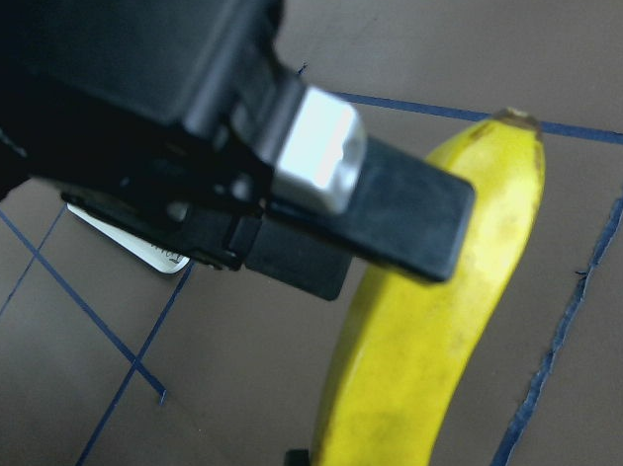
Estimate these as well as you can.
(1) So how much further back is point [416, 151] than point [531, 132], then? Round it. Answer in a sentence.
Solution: Point [416, 151] is more remote from the camera than point [531, 132] by 32 cm.
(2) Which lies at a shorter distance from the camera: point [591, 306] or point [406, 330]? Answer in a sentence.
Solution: Between point [406, 330] and point [591, 306], the nearer to the camera turns out to be point [406, 330].
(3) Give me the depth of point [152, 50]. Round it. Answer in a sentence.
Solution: The picture puts point [152, 50] at a depth of 7 cm.
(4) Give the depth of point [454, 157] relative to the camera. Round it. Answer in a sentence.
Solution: From the viewpoint of this photo, point [454, 157] is 12 cm away.
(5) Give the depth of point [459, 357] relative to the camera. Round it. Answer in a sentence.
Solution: Point [459, 357] lies at roughly 12 cm from the camera.
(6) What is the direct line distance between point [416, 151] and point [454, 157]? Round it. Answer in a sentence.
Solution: The estimated distance from point [454, 157] to point [416, 151] is 34 cm.
